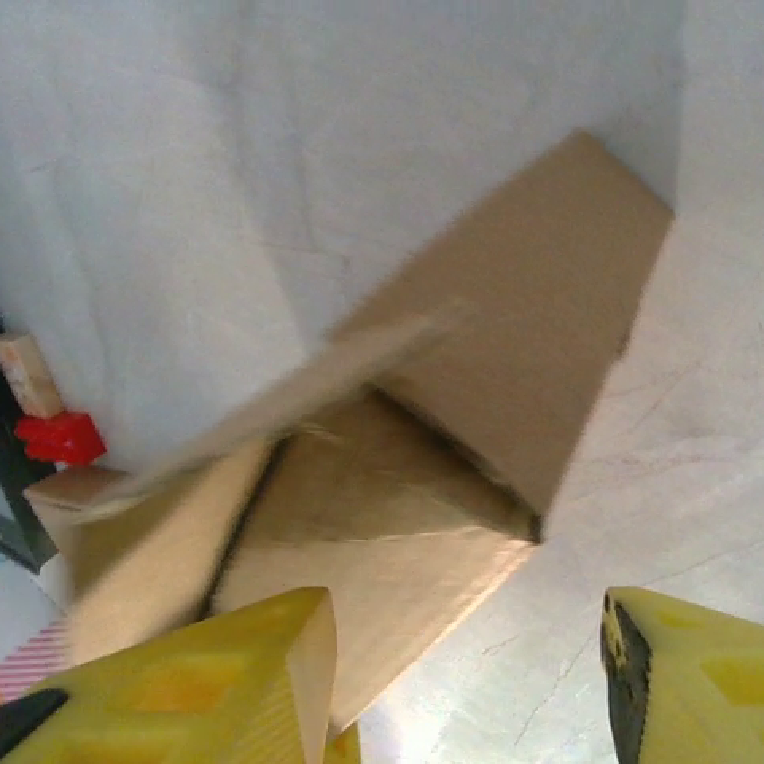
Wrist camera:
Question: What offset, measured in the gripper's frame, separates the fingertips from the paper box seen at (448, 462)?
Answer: Left 0.3 centimetres; up 1.6 centimetres; forward 1.8 centimetres.

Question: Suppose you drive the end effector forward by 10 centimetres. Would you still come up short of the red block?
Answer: Yes.

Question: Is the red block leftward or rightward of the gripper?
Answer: Left.

